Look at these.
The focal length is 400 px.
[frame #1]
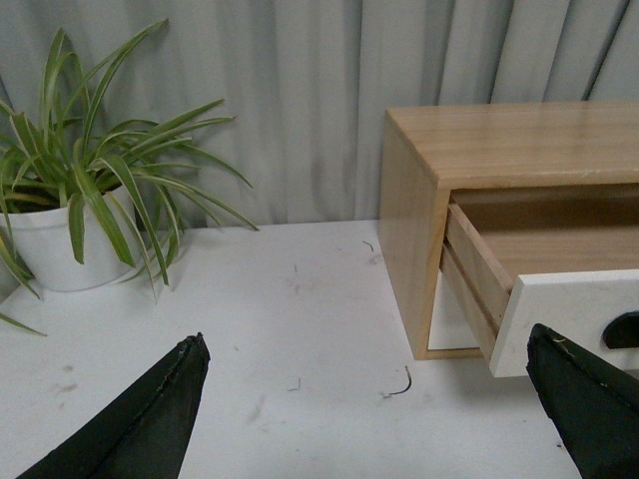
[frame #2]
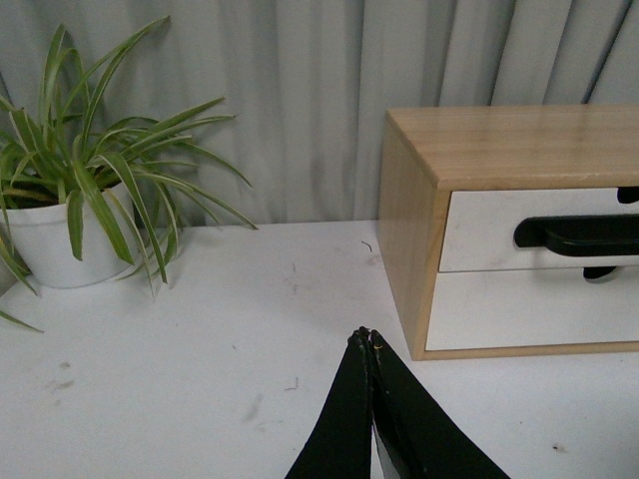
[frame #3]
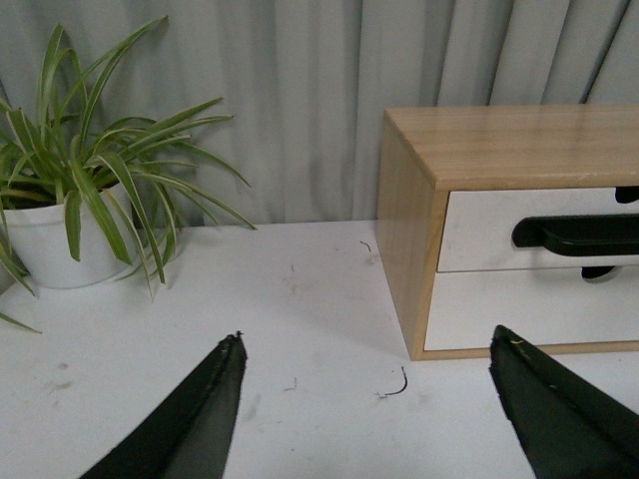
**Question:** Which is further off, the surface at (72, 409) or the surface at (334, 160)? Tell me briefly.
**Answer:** the surface at (334, 160)

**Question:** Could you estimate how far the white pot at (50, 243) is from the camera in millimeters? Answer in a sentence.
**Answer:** I'd say 475 mm.

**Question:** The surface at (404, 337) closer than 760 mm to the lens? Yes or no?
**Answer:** Yes.

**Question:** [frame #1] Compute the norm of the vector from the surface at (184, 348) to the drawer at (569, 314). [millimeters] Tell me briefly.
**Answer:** Looks like 229 mm.

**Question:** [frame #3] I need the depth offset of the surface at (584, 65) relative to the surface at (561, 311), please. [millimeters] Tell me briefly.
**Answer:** by 141 mm

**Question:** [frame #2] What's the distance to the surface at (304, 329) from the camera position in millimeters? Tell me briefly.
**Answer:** About 463 mm from the camera.

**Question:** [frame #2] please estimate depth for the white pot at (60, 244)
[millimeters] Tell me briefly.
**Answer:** Around 478 mm.

